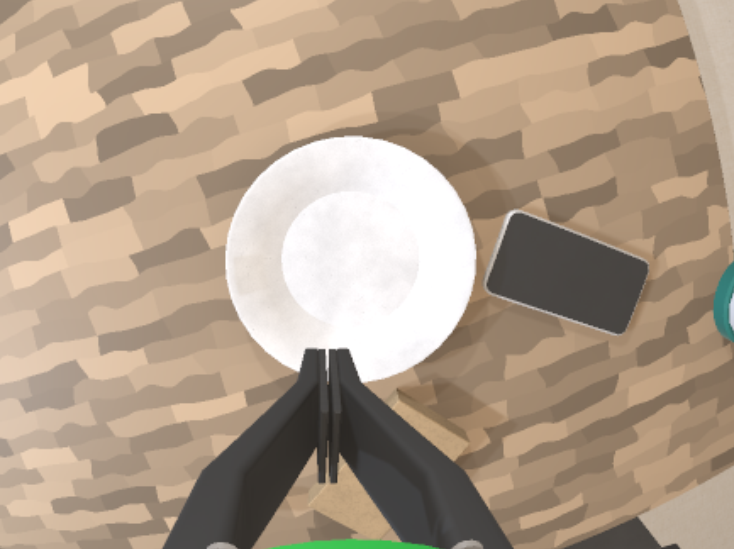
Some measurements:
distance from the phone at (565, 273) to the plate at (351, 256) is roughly 18.1 cm
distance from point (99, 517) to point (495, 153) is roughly 52.1 cm
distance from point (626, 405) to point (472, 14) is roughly 38.5 cm
